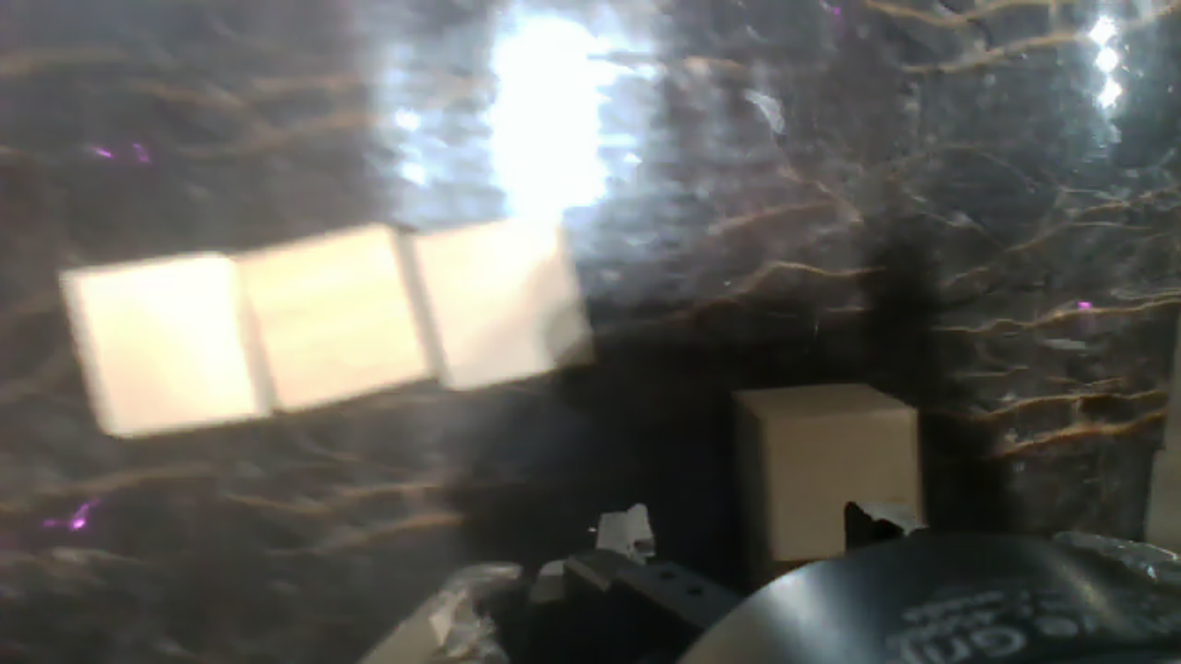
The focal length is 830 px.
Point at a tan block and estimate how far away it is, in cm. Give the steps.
Location: (510, 329)
Endpoints: (488, 224), (520, 377)
Apparent span = √((520 - 488)² + (377 - 224)²) = 156 px
True span ≈ 4.8 cm
Distance = focal length × true span / apparent span = 830 × 4.8 / 156 = 25.5 cm
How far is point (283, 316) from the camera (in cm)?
25.5
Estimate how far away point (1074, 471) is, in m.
0.33
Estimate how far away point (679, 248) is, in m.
0.31
